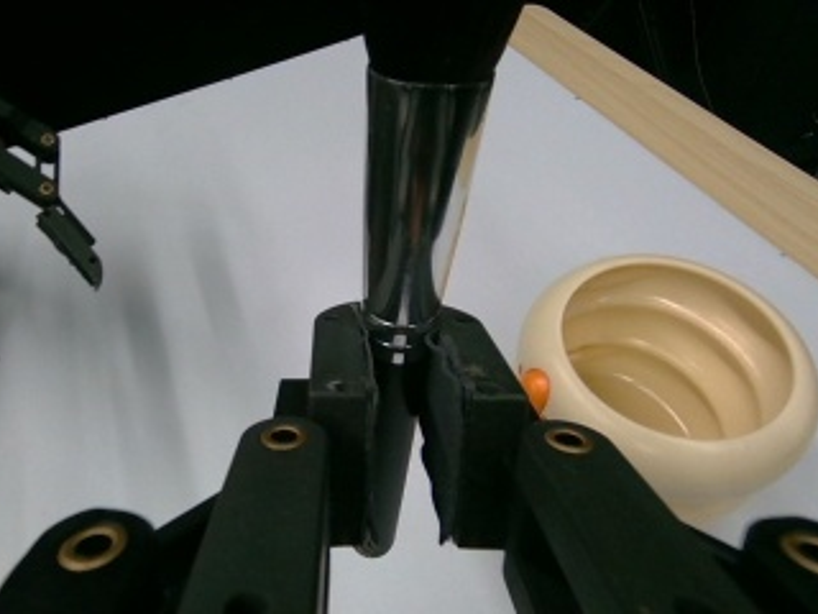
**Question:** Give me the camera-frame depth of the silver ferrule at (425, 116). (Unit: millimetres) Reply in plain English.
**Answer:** Along the camera's viewing axis, the silver ferrule at (425, 116) is 68 mm out.

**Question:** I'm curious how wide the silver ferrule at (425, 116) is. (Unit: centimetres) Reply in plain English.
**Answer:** A grasp on the silver ferrule at (425, 116) requires a jaw opening of about 1.4 cm.

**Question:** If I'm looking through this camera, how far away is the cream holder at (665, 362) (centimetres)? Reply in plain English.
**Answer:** In this image, the depth of the cream holder at (665, 362) is roughly 26.1 cm.

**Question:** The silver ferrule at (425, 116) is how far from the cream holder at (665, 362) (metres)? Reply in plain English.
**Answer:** The direct distance between the cream holder at (665, 362) and the silver ferrule at (425, 116) works out to 0.246 m.

